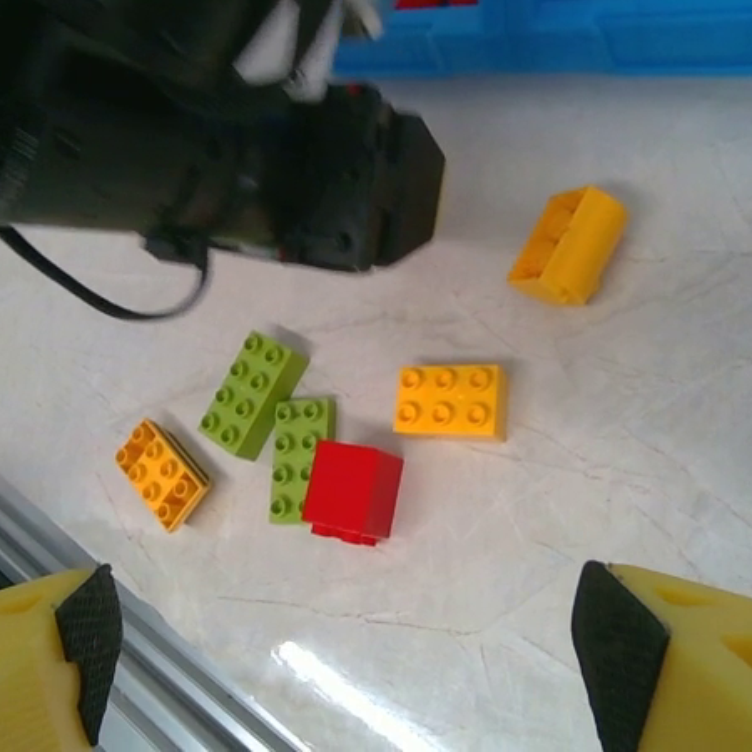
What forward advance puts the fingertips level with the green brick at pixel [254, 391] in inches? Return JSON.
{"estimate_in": 9.3}
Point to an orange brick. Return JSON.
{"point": [452, 398]}
